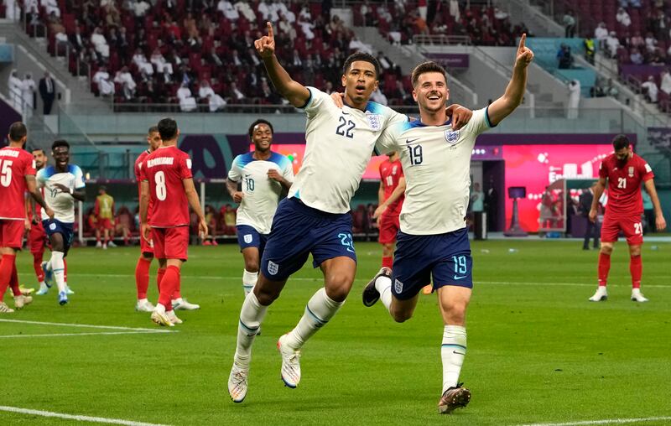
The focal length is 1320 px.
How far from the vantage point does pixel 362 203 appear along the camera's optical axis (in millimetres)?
49594

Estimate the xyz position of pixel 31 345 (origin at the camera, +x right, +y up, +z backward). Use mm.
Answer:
(-3020, -1320, -13133)

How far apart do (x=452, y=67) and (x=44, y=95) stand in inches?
716

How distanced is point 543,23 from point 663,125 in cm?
942

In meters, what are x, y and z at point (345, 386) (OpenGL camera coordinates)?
(0.07, -1.32, -10.09)

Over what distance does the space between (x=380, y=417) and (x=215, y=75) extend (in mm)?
43193

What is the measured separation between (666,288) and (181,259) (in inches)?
374

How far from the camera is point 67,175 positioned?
20.4 metres

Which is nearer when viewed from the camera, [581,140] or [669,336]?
[669,336]

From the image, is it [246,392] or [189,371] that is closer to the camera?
[246,392]

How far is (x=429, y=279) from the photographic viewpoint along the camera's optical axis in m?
9.73

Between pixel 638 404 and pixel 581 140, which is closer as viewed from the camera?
pixel 638 404

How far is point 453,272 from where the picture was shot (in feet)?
30.3

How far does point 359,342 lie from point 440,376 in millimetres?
2914

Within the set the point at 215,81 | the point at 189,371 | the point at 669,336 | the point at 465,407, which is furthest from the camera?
the point at 215,81

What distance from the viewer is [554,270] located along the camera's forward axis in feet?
91.1

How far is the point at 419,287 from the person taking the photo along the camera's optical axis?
968 centimetres

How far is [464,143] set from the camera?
9422 millimetres

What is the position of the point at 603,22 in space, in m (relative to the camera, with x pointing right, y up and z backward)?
(12.81, 9.12, -63.19)

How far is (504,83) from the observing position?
180 feet

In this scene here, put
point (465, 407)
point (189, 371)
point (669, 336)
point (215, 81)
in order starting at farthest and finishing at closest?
point (215, 81)
point (669, 336)
point (189, 371)
point (465, 407)

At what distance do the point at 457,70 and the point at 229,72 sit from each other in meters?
10.9

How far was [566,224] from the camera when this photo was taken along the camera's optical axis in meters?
52.5
